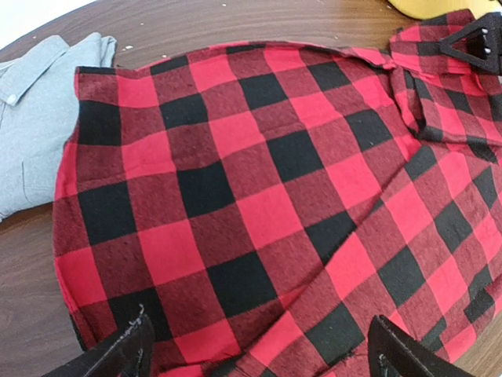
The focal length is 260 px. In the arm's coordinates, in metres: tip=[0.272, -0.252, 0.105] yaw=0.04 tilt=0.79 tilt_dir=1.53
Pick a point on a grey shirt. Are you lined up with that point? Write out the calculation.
Grey shirt: pixel (39, 104)
Going straight down, the gripper lands at: (250, 314)
Offset right in the image ≈ -0.214 m
Offset up in the image ≈ 0.167 m
Image right, in the arm's axes = (cos(yaw), sin(yaw)) = (cos(0.04), sin(0.04)) = (0.999, 0.040)
Image up, in the arm's axes = (-sin(yaw), cos(yaw)) = (-0.040, 0.999)
Move = offset right * image right + offset up * image up = -0.214 * (0.999, 0.040) + 0.167 * (-0.040, 0.999) = (-0.220, 0.158) m
Target = tip + move = (0.272, -0.252) + (-0.220, 0.158) = (0.052, -0.094) m
Length of the move = sqrt((-0.220)^2 + 0.158^2) = 0.271 m
Lined up (within 0.02 m)? 0.271 >= 0.02, so no
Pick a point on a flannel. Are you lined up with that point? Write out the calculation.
Flannel: pixel (271, 194)
Going straight down, the gripper lands at: (250, 314)
Offset right in the image ≈ 0.016 m
Offset up in the image ≈ 0.089 m
Image right, in the arm's axes = (cos(yaw), sin(yaw)) = (cos(0.04), sin(0.04)) = (0.999, 0.040)
Image up, in the arm's axes = (-sin(yaw), cos(yaw)) = (-0.040, 0.999)
Move = offset right * image right + offset up * image up = 0.016 * (0.999, 0.040) + 0.089 * (-0.040, 0.999) = (0.012, 0.090) m
Target = tip + move = (0.272, -0.252) + (0.012, 0.090) = (0.284, -0.162) m
Length of the move = sqrt(0.012^2 + 0.090^2) = 0.091 m
Lined up (within 0.02 m)? 0.091 >= 0.02, so no
